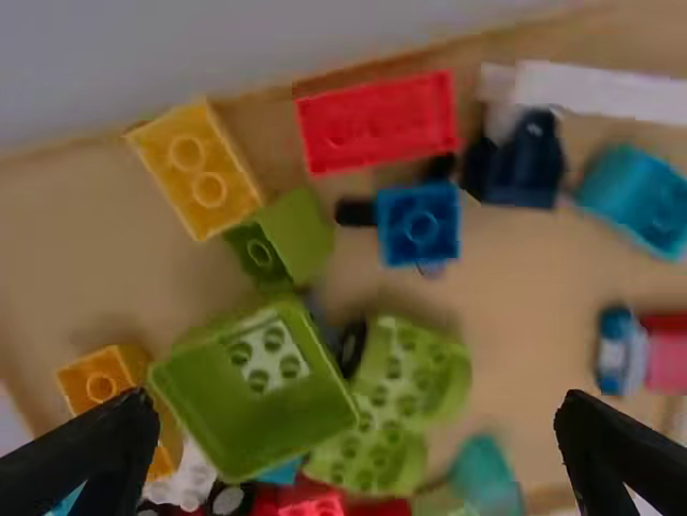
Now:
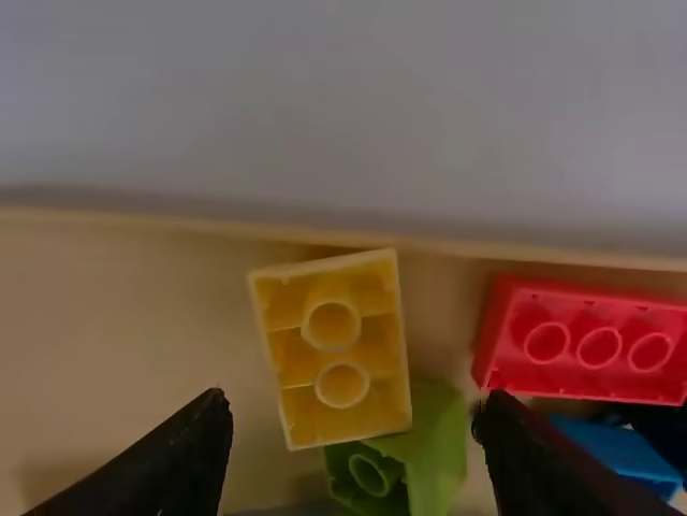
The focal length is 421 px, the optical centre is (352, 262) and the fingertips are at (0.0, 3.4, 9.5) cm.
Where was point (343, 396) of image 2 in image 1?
[215, 198]
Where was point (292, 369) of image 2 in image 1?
[179, 192]
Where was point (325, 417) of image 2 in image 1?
[211, 216]
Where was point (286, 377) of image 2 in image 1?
[177, 198]
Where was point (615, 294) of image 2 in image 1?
[374, 84]
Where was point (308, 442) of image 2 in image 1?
[205, 234]
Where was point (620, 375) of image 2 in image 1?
[404, 139]
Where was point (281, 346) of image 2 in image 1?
[168, 179]
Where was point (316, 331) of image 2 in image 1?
[181, 160]
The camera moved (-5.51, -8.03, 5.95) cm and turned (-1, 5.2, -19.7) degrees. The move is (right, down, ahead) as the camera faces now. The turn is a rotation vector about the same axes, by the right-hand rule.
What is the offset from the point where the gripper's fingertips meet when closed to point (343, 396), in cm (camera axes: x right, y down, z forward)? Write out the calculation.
Same point in image 1: (215, 198)
Lens distortion: small
Corrected for the turn = (215, 198) rotated by (1, -5.2, 19.7) degrees = (204, 138)
Shift in y = 138 - 396 = -258 px
Pixels from centre = 138 - 262 = -124 px
Depth = (focal length * move down - pixels from centre * move ahead) / shift = (421 * (-8.03) - (-124) * 5.95) / (-258) = (-3380.63 - (-737.8)) / (-258) = -2642.83 / (-258) = 10.2 cm
Right of the camera = (x - centre x) * depth / focal length = (343 - 352) * 10.2 / 421 = -0.2 cm
Down from the camera = (y - centre y) * depth / focal length = (396 - 262) * 10.2 / 421 = 3.2 cm
From the fingertips = (right, down, depth) - fingertips = (-0.2, 3.2, 10.2) - (0.0, 3.4, 9.5) = (-0.2, -0.2, 0.7) cm
Between the fingers? maybe
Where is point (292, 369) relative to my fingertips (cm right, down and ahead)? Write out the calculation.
Same point in image 1: (179, 192)
Lens distortion: small
Corrected for the turn = (179, 192) rotated by (1, -5.2, 19.7) degrees = (170, 118)
Shift in y = 118 - 369 = -251 px
Pixels from centre = 118 - 262 = -144 px
Depth = (focal length * move down - pixels from centre * move ahead) / shift = (421 * (-8.03) - (-144) * 5.95) / (-251) = (-3380.63 - (-856.8)) / (-251) = -2523.83 / (-251) = 10.1 cm
Right of the camera = (x - centre x) * depth / focal length = (292 - 352) * 10.1 / 421 = -1.4 cm
Down from the camera = (y - centre y) * depth / focal length = (369 - 262) * 10.1 / 421 = 2.6 cm
From the fingertips = (right, down, depth) - fingertips = (-1.4, 2.6, 10.1) - (0.0, 3.4, 9.5) = (-1.4, -0.8, 0.6) cm
Between the fingers? maybe
